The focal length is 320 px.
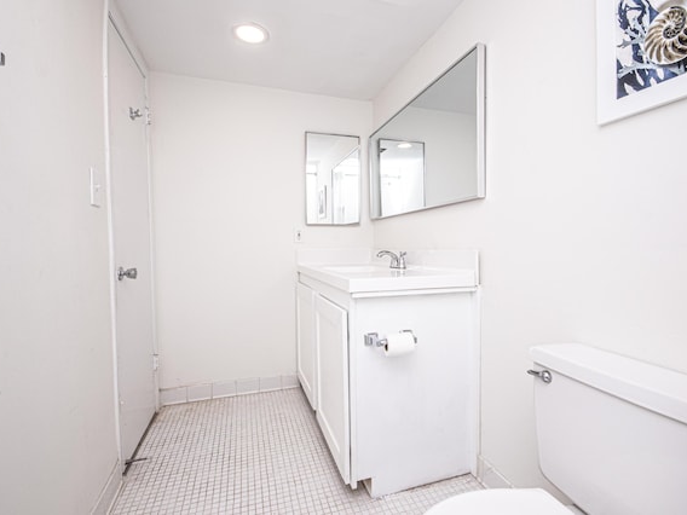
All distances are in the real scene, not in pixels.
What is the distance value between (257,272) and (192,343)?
61cm

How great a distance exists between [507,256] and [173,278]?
1.93 metres

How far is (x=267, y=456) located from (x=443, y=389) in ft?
3.00

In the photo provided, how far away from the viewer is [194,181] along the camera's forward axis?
2.11m

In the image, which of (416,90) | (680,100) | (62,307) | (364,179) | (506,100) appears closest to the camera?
(680,100)

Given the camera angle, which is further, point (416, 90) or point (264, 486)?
point (416, 90)

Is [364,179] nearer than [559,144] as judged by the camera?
No

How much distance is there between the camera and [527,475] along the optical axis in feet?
3.72

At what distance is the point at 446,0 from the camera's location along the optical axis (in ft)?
4.67

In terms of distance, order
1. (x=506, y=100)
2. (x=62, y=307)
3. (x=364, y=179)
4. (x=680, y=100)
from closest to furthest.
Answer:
(x=680, y=100), (x=62, y=307), (x=506, y=100), (x=364, y=179)

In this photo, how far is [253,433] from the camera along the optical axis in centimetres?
177

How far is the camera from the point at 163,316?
2.07m

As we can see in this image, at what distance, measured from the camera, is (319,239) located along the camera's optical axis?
2.37 m

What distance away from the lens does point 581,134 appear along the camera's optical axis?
0.94 m

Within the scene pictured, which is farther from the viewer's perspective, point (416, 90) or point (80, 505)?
point (416, 90)

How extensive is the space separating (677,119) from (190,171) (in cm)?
225

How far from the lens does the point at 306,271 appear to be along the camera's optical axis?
196 centimetres

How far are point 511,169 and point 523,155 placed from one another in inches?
2.6

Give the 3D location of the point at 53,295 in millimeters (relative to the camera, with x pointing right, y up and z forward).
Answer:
(-831, -109, 939)

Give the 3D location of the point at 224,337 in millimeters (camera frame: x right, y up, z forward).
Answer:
(-801, -542, 2182)

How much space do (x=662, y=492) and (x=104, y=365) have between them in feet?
5.48

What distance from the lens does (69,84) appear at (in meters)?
1.06

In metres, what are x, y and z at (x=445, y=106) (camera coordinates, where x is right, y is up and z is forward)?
(0.50, 0.73, 1.55)
